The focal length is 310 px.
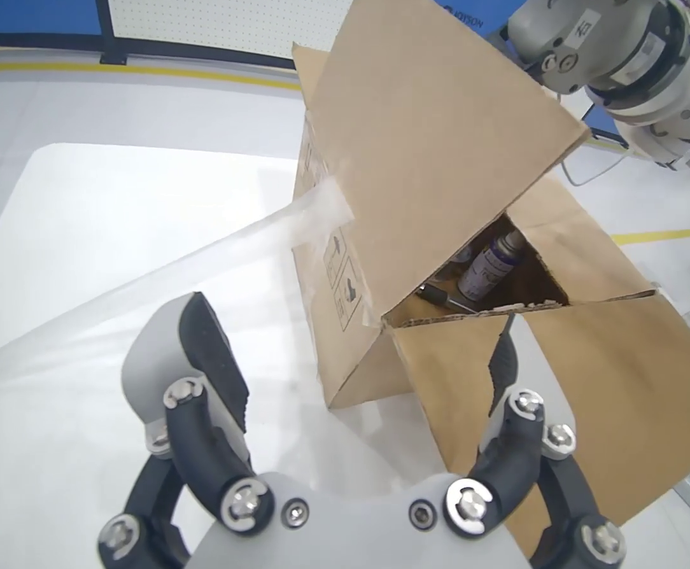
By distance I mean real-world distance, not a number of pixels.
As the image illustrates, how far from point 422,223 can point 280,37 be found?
7.944ft

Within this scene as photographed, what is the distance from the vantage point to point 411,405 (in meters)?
0.31

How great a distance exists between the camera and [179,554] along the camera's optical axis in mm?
66

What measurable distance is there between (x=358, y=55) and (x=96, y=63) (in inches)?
92.94

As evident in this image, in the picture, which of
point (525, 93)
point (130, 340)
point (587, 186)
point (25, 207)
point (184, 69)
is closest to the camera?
point (525, 93)

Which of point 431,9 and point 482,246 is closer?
point 431,9

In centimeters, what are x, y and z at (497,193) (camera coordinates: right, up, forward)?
(5.8, 3.5, 11.4)

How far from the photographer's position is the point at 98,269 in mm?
320

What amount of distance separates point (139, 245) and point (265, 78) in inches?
86.26

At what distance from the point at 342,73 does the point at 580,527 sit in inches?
10.79

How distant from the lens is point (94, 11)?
159.8cm

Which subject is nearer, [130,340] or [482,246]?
[130,340]

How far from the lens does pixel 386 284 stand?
0.16m

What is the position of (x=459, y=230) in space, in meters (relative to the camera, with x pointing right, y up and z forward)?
(0.048, 0.023, 0.127)

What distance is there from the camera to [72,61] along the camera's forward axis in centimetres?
167.5

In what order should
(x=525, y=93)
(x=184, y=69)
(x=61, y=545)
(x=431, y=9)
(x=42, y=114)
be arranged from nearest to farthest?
(x=525, y=93), (x=431, y=9), (x=61, y=545), (x=42, y=114), (x=184, y=69)

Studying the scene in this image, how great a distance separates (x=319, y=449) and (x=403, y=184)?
23.3cm

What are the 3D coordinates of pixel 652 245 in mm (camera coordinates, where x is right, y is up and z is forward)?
(2447, 323, 2210)

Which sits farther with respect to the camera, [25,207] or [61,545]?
[25,207]

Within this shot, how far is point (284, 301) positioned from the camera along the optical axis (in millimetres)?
351

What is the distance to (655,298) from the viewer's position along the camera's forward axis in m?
0.26

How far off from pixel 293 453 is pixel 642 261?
2.81 m

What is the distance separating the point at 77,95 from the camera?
4.972ft
